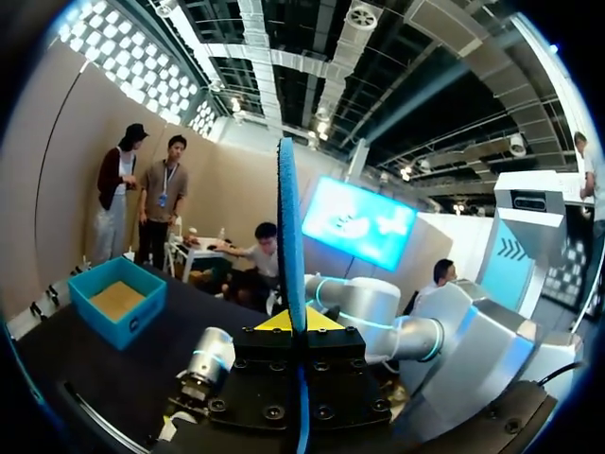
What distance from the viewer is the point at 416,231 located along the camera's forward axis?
217.5 cm

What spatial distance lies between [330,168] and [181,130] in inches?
224.82

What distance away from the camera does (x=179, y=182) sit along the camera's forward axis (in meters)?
1.783

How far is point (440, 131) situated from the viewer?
3.490 metres

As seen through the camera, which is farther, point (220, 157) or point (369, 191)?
point (220, 157)

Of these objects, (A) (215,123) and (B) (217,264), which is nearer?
(B) (217,264)

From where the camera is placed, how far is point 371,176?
691.0 centimetres

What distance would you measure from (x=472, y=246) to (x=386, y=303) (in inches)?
115.59

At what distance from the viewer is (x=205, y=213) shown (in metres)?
2.474

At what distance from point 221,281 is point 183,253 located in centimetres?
48.0

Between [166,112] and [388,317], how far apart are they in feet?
19.891

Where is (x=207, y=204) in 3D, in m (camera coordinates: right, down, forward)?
(-1.255, -0.363, 2.467)

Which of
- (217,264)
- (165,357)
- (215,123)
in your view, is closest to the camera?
(165,357)

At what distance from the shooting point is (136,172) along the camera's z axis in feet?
5.457

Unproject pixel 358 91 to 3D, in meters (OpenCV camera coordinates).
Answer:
(1.394, -3.390, 3.813)

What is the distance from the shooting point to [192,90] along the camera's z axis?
13.699ft

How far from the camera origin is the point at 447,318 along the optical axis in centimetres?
38.3
